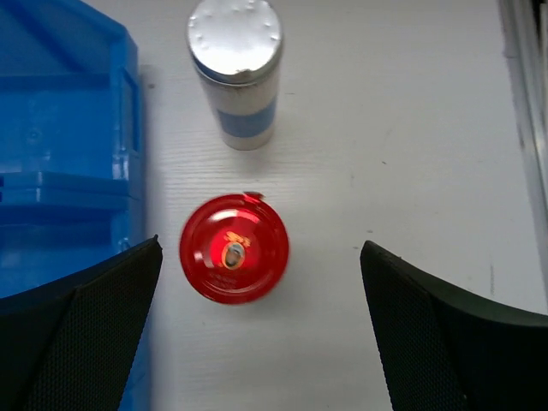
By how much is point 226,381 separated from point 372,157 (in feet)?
0.868

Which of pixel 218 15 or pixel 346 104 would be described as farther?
pixel 346 104

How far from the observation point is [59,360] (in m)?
0.080

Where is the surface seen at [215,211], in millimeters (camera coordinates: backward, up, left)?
(-199, 0, 35)

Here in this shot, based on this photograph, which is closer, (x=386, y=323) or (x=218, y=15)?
(x=386, y=323)

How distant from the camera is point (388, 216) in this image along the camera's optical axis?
0.341 m

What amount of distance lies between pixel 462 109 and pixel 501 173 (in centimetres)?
8.0

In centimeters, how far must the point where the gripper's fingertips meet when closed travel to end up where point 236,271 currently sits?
5.2

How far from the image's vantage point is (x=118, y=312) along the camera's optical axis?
11.0 centimetres

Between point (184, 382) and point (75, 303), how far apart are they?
0.269 meters

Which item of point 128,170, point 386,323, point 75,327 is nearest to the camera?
point 75,327

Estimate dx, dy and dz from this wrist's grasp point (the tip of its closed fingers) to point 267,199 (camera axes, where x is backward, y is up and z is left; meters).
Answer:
(-0.189, 0.027, 0.000)

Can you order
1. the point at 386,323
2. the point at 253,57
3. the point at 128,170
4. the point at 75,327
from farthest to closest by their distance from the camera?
the point at 128,170 → the point at 253,57 → the point at 386,323 → the point at 75,327

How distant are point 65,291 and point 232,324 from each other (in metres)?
0.251

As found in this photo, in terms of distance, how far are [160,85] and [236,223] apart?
8.85 inches

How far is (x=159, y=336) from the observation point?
1.045 ft

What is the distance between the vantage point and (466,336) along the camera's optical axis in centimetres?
6.8

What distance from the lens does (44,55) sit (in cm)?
30.7

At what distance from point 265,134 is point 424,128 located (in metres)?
0.174

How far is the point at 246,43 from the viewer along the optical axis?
197 mm

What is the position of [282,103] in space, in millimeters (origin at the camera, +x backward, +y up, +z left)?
(-350, 112, -8)

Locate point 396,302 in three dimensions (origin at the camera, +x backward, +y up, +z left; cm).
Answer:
(-10.6, -2.9, -3.9)

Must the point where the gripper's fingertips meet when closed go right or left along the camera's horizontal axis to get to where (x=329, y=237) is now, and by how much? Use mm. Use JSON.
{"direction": "right", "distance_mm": 61}

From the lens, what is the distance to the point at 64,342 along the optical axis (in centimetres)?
8.2

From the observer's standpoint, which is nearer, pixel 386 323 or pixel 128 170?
pixel 386 323

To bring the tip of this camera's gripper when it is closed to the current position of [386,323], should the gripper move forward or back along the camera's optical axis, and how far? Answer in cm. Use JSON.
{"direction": "back", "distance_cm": 3.3}

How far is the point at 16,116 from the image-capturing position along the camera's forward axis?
334 mm
